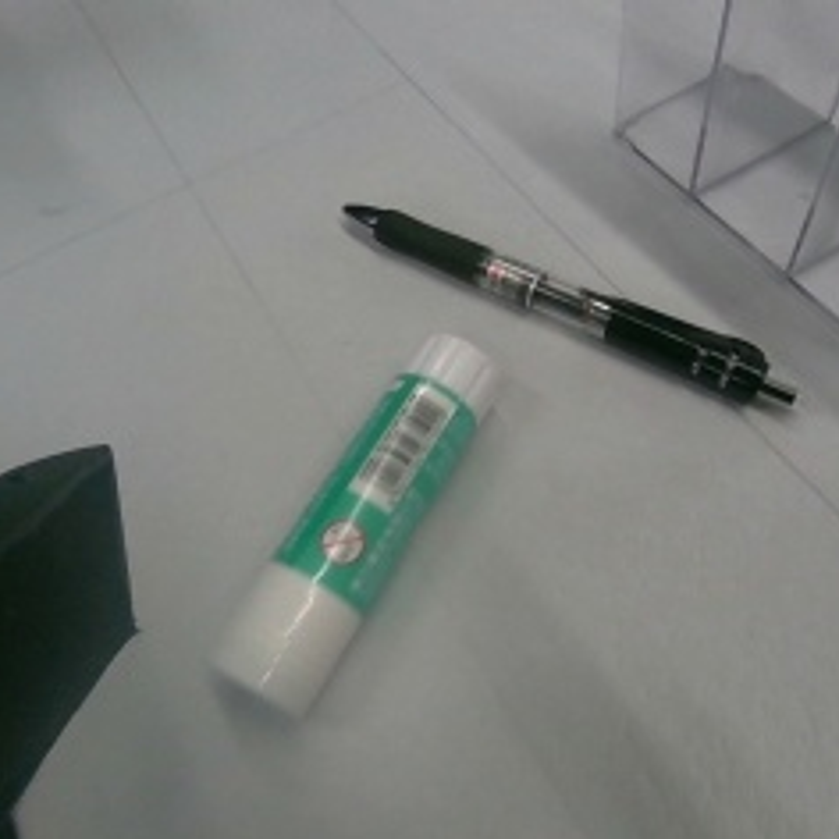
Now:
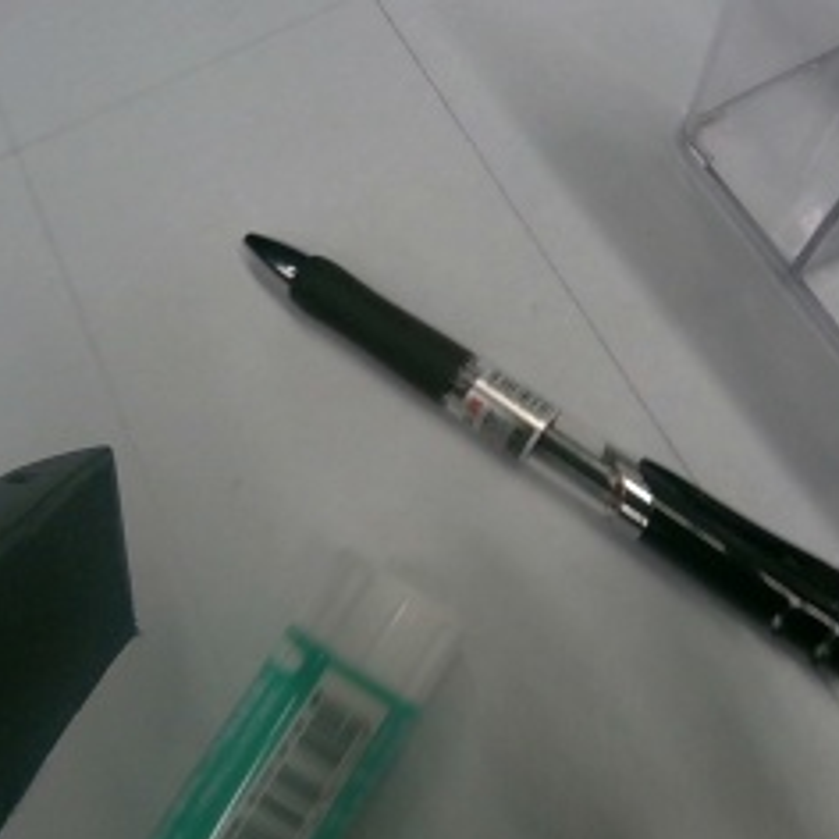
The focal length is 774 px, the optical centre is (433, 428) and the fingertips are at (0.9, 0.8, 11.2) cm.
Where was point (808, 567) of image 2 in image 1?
[709, 335]
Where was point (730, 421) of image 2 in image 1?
[659, 277]
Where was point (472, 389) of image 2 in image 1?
[492, 265]
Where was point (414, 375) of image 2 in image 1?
[454, 269]
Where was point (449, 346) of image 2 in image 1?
[476, 245]
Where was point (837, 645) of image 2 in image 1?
[731, 373]
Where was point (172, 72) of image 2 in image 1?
[286, 132]
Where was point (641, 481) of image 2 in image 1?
[602, 302]
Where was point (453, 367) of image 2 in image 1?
[479, 255]
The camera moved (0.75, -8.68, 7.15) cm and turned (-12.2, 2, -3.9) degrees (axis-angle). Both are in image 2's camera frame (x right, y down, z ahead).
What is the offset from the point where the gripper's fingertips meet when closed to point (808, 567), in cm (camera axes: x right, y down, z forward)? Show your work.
In image 1: (709, 335)
Lens distortion: small
Without the rotation = (709, 335) rotated by (12.2, -2, 3.9) degrees = (703, 182)
Shift in y = 182 − 567 = -385 px
Pixels from centre = 182 − 428 = -246 px
Depth = (focal length × move down − pixels from centre × move ahead) / shift = (774 × (-8.68) − (-246) × 7.15) / (-385) = (-6718.32 − (-1758.9)) / (-385) = -4959.42 / (-385) = 12.9 cm
Right of the camera = (x − centre x) × depth / focal length = (808 − 433) × 12.9 / 774 = 6.2 cm
Down from the camera = (y − centre y) × depth / focal length = (567 − 428) × 12.9 / 774 = 2.3 cm
Offset = (right, down, depth) − fingertips = (6.2, 2.3, 12.9) − (0.9, 0.8, 11.2) = (5.3, 1.5, 1.7) cm
Would closing now pinch that exact spot? no
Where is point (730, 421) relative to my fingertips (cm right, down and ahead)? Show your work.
In image 1: (659, 277)
Lens distortion: small
Without the rotation = (659, 277) rotated by (12.2, -2, 3.9) degrees = (660, 115)
Shift in y = 115 − 421 = -306 px
Pixels from centre = 115 − 428 = -313 px
Depth = (focal length × move down − pixels from centre × move ahead) / shift = (774 × (-8.68) − (-313) × 7.15) / (-306) = (-6718.32 − (-2237.95)) / (-306) = -4480.37 / (-306) = 14.6 cm
Right of the camera = (x − centre x) × depth / focal length = (730 − 433) × 14.6 / 774 = 5.6 cm
Down from the camera = (y − centre y) × depth / focal length = (421 − 428) × 14.6 / 774 = -0.1 cm
Offset = (right, down, depth) − fingertips = (5.6, -0.1, 14.6) − (0.9, 0.8, 11.2) = (4.7, -0.9, 3.4) cm
Would closing now pinch that exact spot? no
